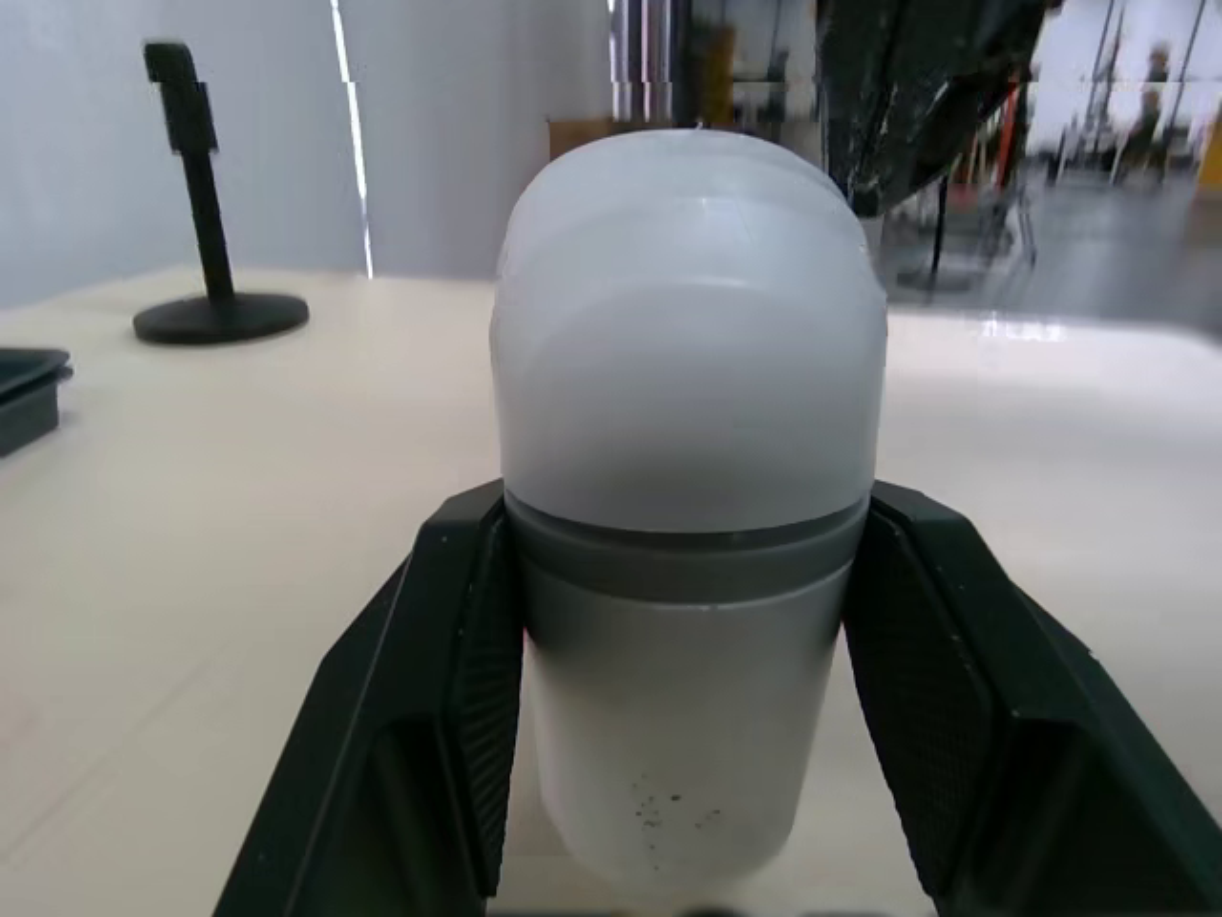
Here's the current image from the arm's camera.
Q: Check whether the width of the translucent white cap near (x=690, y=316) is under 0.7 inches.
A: No.
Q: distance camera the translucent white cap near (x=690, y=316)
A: Depth: 68 millimeters.
